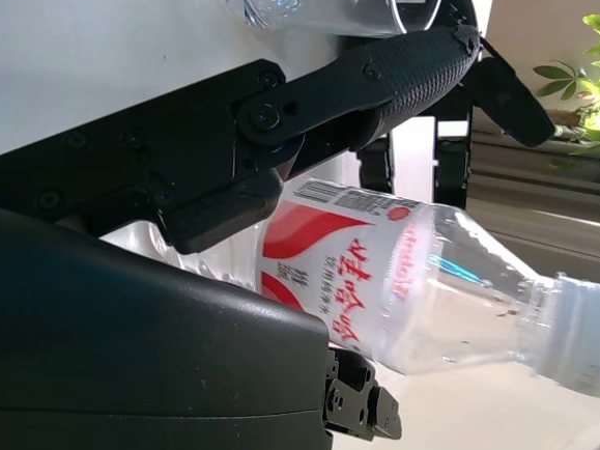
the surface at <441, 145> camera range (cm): 28
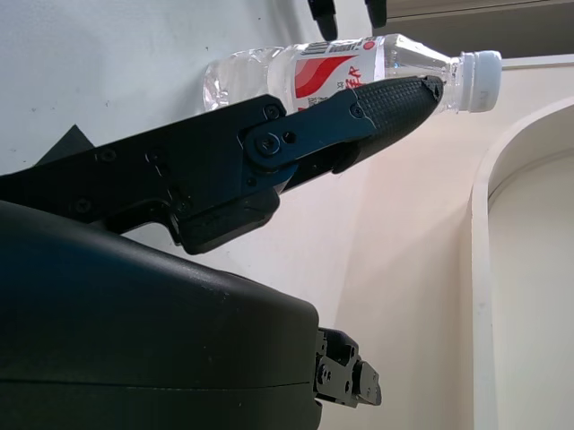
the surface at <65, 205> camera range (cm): 7
